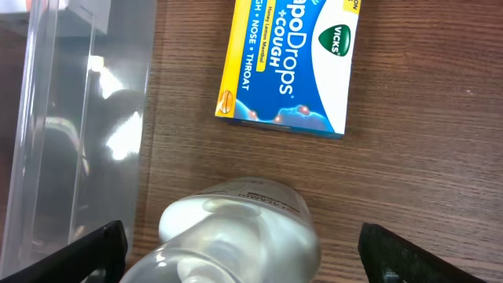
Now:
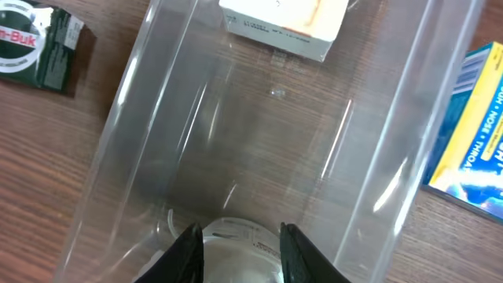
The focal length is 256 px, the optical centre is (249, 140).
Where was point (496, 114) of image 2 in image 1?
[258, 22]
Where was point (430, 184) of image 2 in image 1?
[216, 114]
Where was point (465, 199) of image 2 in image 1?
[256, 118]
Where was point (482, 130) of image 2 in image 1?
[249, 41]
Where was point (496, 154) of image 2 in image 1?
[270, 61]
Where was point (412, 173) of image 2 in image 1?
hidden
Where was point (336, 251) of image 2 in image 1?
hidden
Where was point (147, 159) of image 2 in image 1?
out of view
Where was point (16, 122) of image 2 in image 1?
out of view
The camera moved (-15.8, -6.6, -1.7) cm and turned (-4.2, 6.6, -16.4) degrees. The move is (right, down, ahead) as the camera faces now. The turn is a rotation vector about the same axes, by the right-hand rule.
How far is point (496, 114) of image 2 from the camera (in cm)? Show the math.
Match in image 1: (258, 22)
Lens distortion: small
Corrected for the turn = (258, 22) rotated by (4.2, -6.6, 16.4) degrees = (265, 3)
Shift in x = 265 − 496 = -231 px
Pixels from centre = 265 − 249 = 16 px
Depth = (focal length × move right − pixels from centre × move ahead) / shift = (256 × (-15.8) − 16 × (-1.7)) / (-231) = (-4044.8 − (-27.2)) / (-231) = -4017.6 / (-231) = 17.4 cm
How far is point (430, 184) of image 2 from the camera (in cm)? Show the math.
Match in image 1: (216, 114)
Lens distortion: small
Corrected for the turn = (216, 114) rotated by (4.2, -6.6, 16.4) degrees = (197, 82)
Shift in x = 197 − 430 = -233 px
Pixels from centre = 197 − 249 = -52 px
Depth = (focal length × move right − pixels from centre × move ahead) / shift = (256 × (-15.8) − (-52) × (-1.7)) / (-233) = (-4044.8 − 88.4) / (-233) = -4133.2 / (-233) = 17.7 cm
